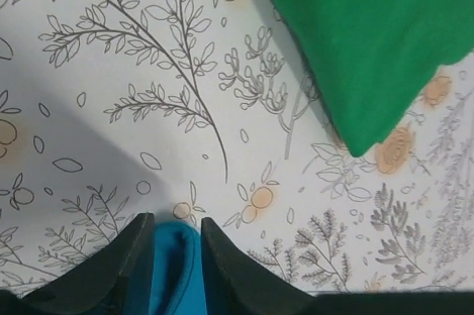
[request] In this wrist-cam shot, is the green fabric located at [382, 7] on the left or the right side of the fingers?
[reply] Should be right.
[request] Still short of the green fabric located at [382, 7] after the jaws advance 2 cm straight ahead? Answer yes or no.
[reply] yes
